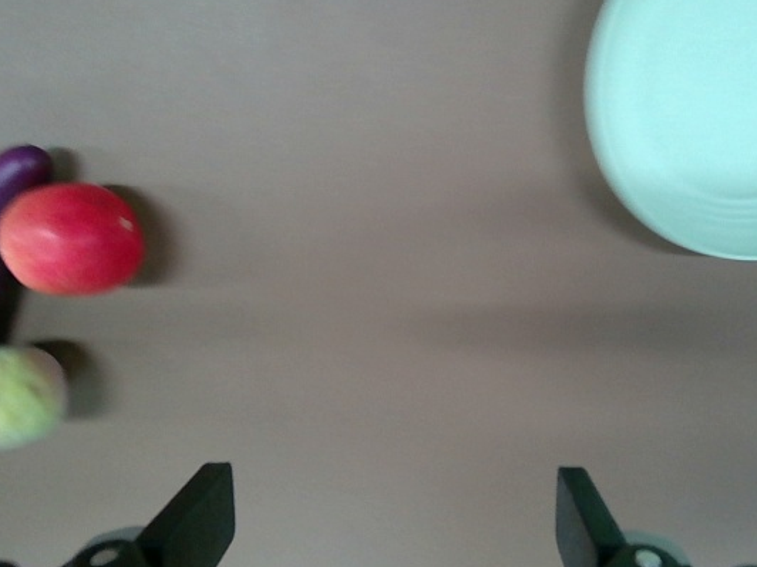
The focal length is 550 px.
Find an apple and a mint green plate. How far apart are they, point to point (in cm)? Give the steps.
Apple: pixel (70, 240), depth: about 34.4 cm
Mint green plate: pixel (737, 78), depth: about 34.1 cm
Difference across the image: about 43.1 cm
Depth difference = 34.4 - 34.1 = 0.3 cm
Distance = sqrt(difference across the image^2 + depth difference^2) = sqrt(43.1^2 + 0.3^2) = 43.1 cm
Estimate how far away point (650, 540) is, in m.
0.44
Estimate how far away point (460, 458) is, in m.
0.44
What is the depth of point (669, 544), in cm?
44.4
